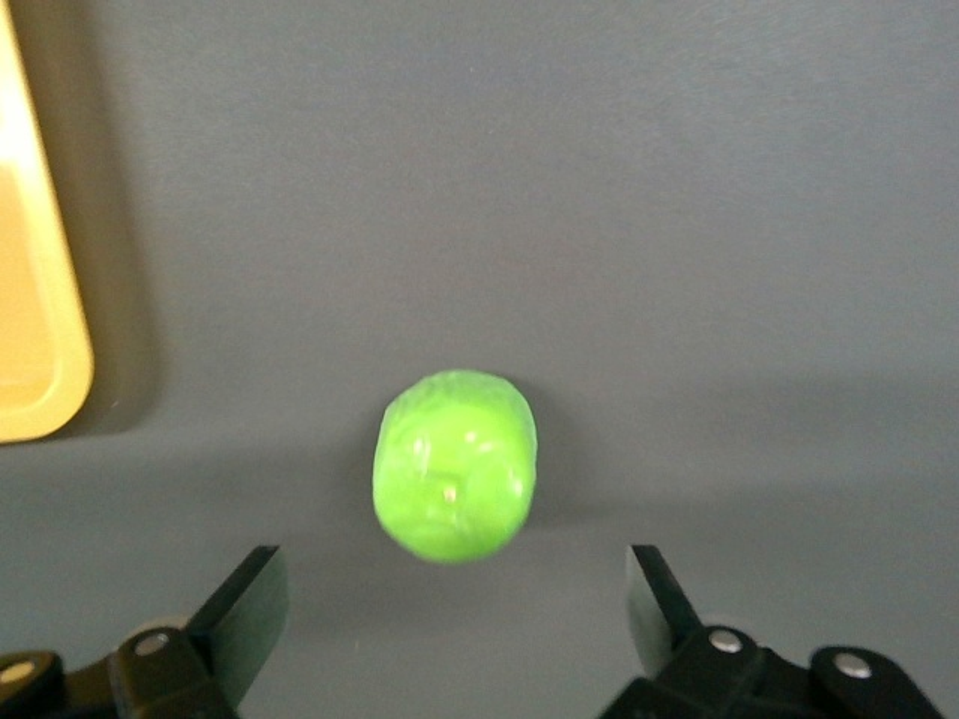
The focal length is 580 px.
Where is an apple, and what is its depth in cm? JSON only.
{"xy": [454, 468], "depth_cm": 21.5}
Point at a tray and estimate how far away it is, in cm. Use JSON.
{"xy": [30, 300], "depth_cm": 26.7}
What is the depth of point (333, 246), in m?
0.26
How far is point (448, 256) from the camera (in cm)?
26.4
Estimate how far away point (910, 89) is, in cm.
25.0
